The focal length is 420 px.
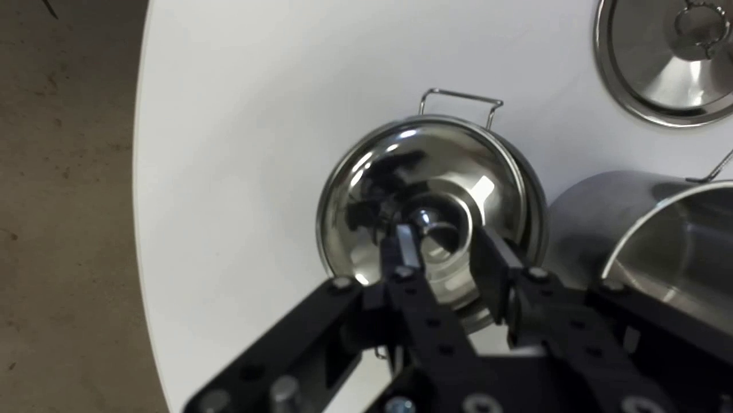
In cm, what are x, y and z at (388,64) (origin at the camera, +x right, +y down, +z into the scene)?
(1.1, -7.2, 21.4)

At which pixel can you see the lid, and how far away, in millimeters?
(426, 170), 181 millimeters

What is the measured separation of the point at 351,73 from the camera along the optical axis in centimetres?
21.4

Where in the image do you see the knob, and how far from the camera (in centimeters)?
(425,218), 18.0 centimeters

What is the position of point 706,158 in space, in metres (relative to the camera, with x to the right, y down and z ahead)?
(0.186, -0.026, 0.230)

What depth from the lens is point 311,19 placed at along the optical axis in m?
0.21

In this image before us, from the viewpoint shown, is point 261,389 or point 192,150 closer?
point 261,389

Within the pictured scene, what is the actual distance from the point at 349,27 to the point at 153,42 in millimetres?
97

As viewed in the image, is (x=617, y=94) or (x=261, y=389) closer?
(x=261, y=389)

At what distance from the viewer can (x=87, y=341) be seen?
105.0 cm

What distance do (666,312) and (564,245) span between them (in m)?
0.10

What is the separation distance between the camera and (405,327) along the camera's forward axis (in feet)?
0.34

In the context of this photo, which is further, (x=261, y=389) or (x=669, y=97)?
(x=669, y=97)

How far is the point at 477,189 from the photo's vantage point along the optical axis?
18.1cm

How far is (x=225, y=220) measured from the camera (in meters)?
0.23

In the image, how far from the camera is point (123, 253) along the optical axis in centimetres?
100.2

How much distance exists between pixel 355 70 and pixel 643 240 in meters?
0.18

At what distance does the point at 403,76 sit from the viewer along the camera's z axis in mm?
215

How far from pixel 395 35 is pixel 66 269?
1.11m
